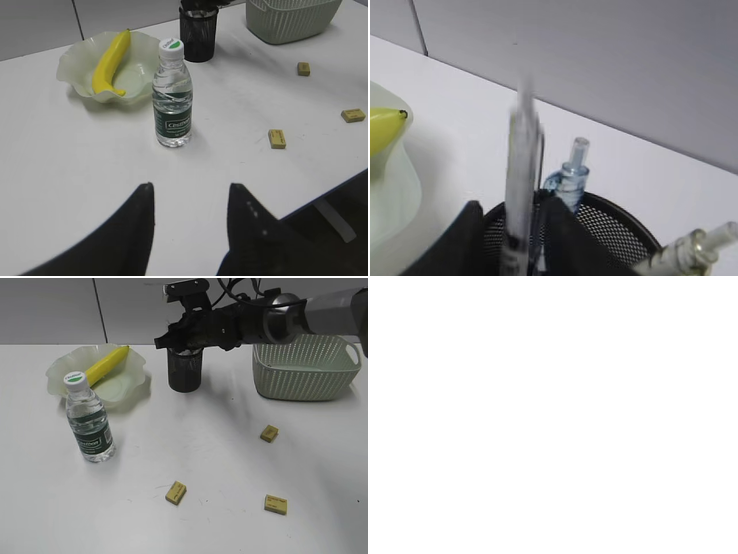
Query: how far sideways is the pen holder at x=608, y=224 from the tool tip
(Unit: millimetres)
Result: Right by 37 mm
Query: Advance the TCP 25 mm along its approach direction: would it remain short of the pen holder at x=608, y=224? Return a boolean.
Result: False
